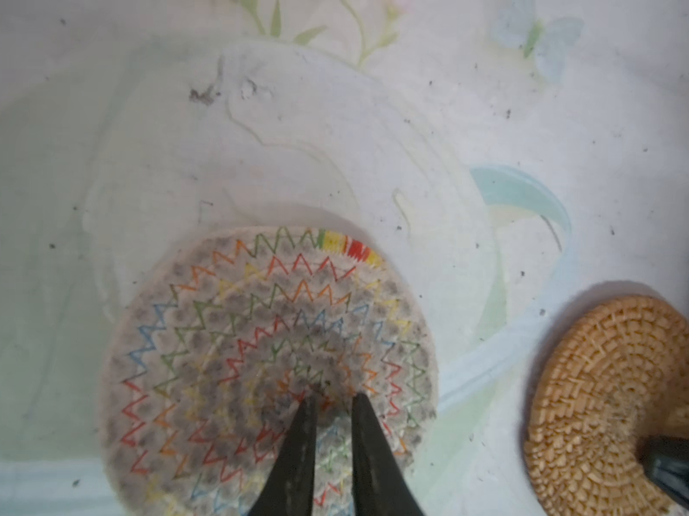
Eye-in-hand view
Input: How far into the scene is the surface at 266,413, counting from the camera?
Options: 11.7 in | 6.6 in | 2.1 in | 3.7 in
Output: 3.7 in
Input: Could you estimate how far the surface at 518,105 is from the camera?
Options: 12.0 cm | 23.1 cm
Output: 12.0 cm
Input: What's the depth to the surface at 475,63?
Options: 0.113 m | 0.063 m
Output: 0.113 m
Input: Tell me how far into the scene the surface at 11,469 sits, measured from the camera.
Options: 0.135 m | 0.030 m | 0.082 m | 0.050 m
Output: 0.082 m
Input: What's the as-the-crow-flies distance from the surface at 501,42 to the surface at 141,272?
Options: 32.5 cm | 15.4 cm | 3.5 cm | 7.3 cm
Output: 15.4 cm
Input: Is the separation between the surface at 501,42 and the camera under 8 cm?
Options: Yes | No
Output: No
